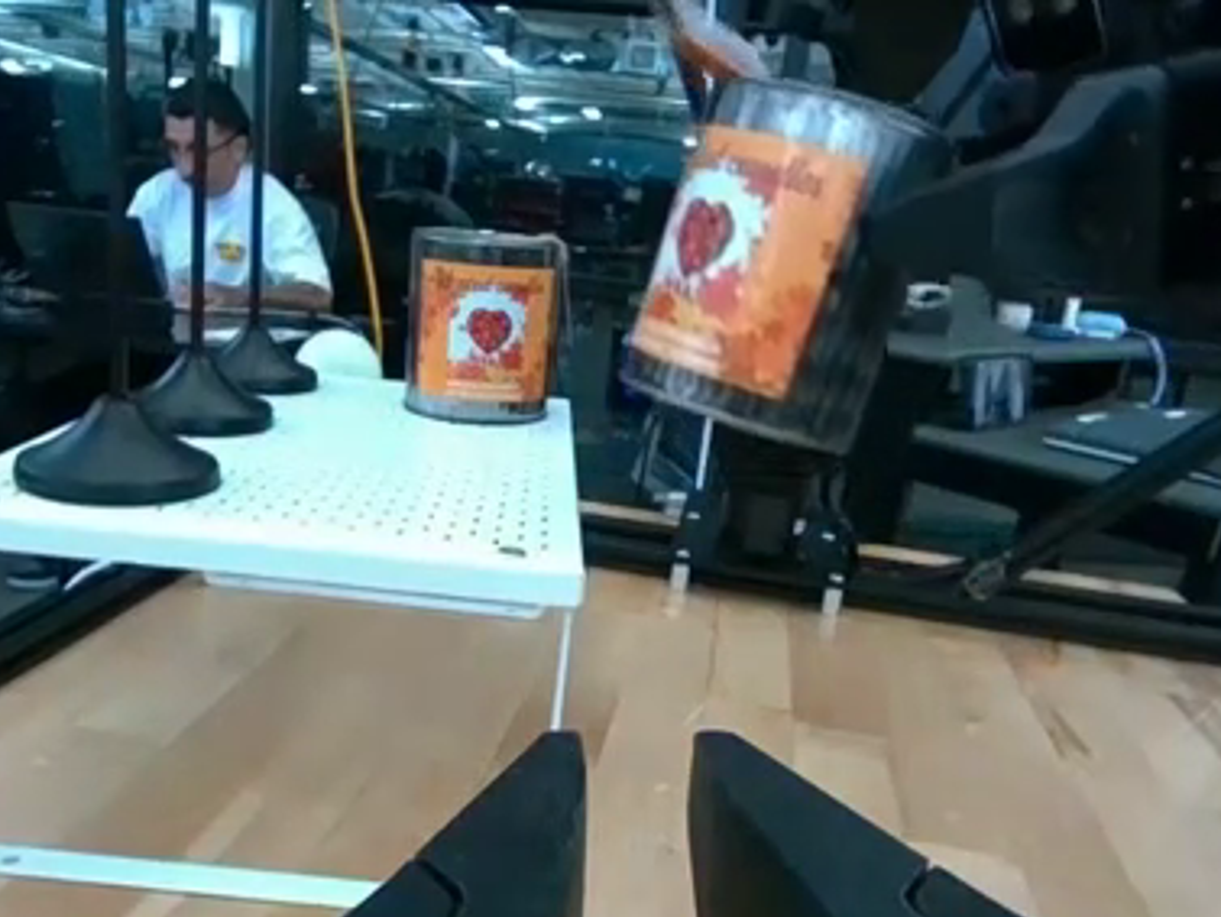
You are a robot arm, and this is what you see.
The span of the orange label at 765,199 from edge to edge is 5 centimetres.
